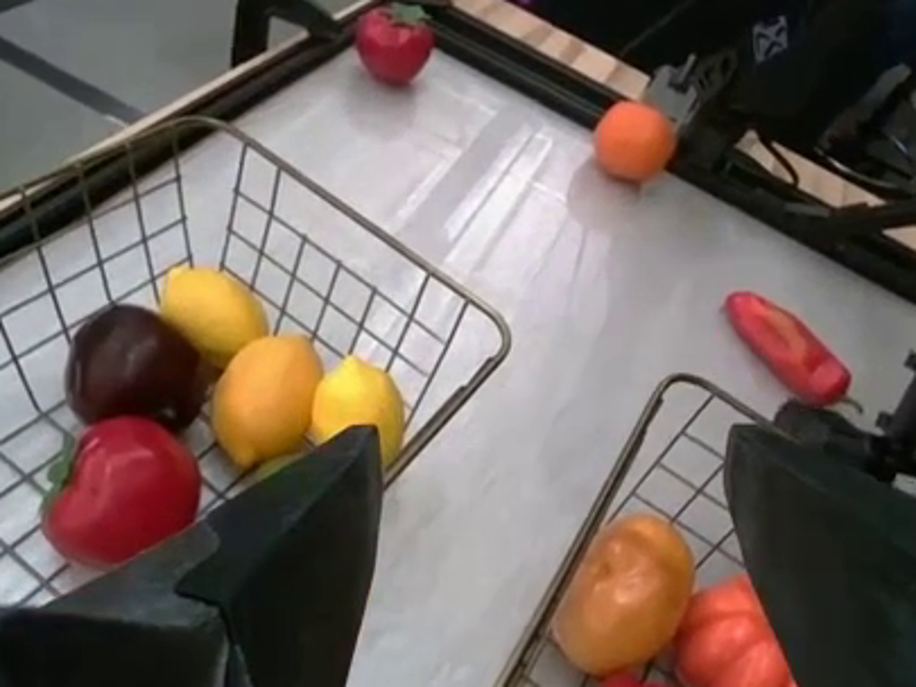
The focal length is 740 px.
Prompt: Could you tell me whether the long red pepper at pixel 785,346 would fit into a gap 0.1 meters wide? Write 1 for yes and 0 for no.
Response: 1

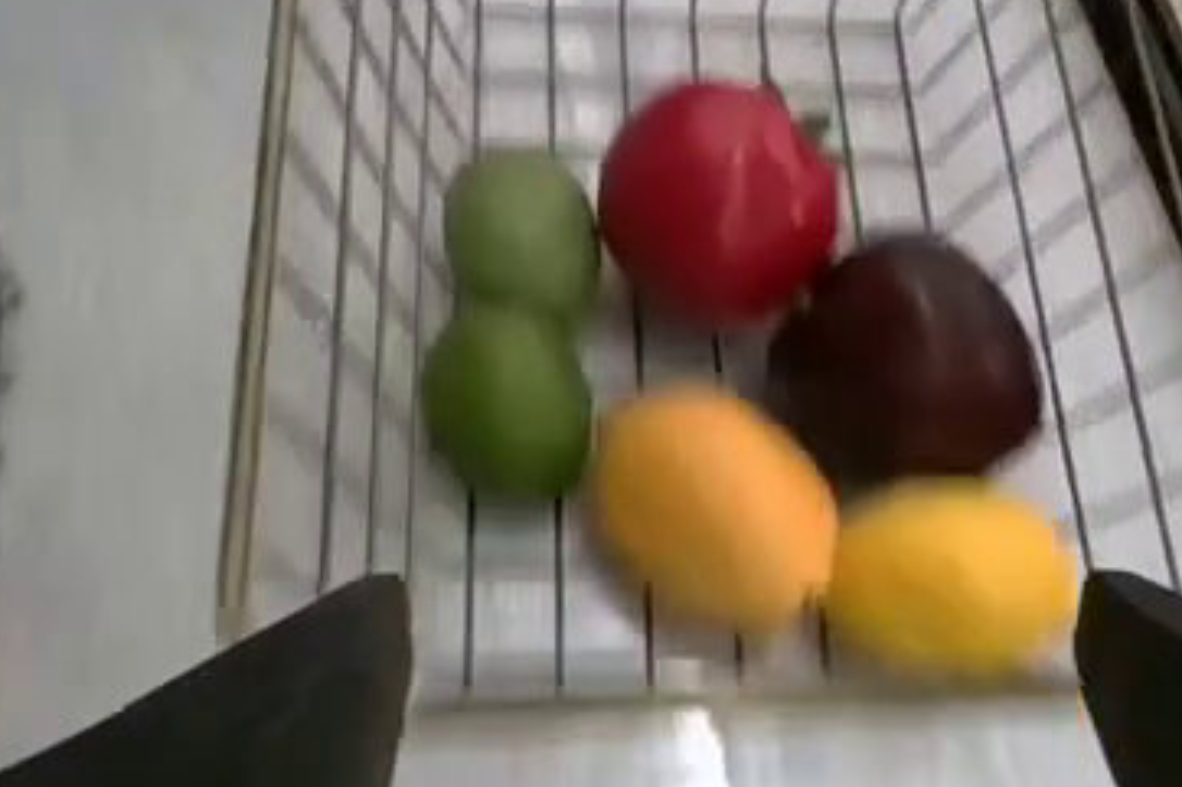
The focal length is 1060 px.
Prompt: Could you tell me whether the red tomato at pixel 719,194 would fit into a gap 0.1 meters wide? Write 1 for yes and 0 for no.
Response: 1

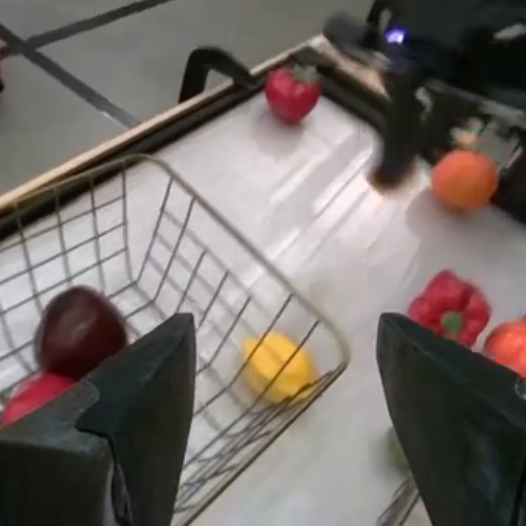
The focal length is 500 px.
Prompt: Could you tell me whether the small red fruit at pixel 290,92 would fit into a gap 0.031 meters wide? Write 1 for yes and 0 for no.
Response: 0

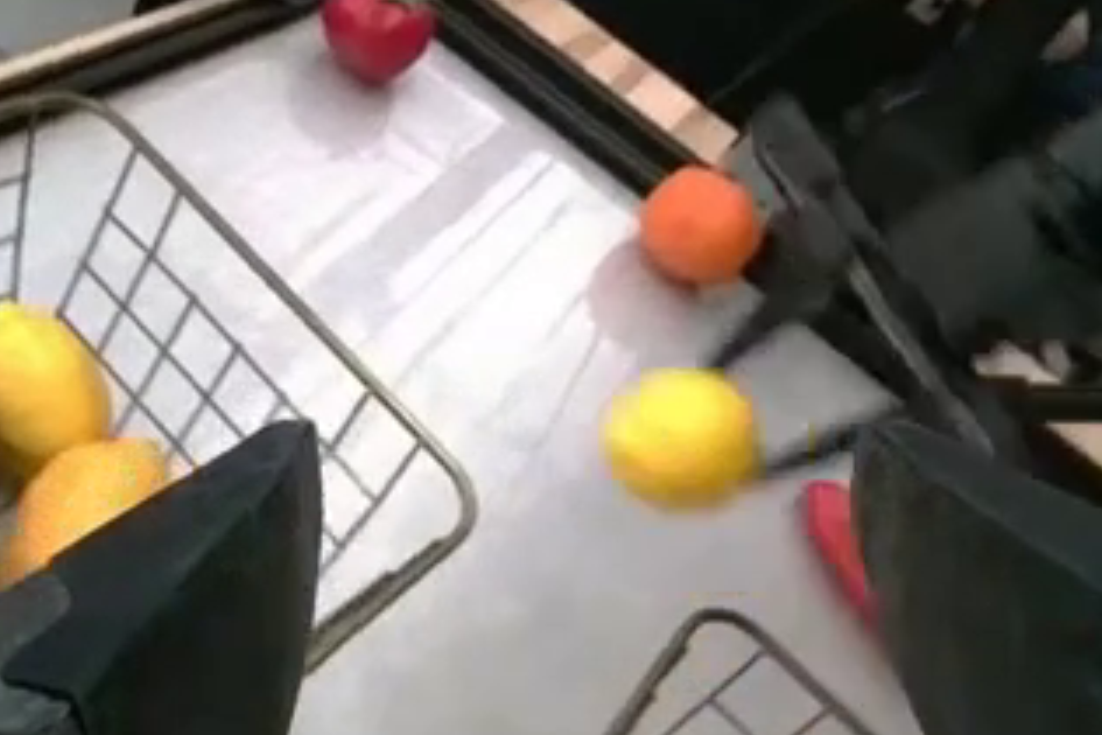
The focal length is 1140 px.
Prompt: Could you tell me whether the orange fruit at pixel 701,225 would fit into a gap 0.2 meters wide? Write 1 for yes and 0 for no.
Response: 1

